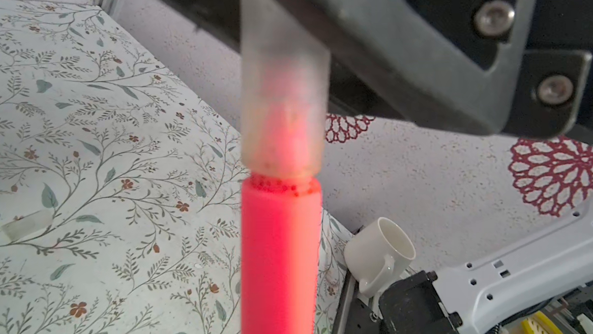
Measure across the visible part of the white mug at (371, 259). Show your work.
Real span: about 11.3 cm
Edge pixels: (353, 275), (404, 232)
Span in pixels = sqrt((404 - 353)^2 + (275 - 232)^2) = 67 px
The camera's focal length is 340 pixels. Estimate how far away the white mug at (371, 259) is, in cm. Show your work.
Distance = focal length * real span / span in pixels = 340 * 11.3 / 67 = 57.3 cm
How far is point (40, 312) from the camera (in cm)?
28.9
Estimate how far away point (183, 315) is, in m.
0.360
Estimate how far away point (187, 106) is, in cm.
65.3
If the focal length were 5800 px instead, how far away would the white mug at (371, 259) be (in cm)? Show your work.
Distance = focal length * real span / span in pixels = 5800 * 11.3 / 67 = 978.2 cm
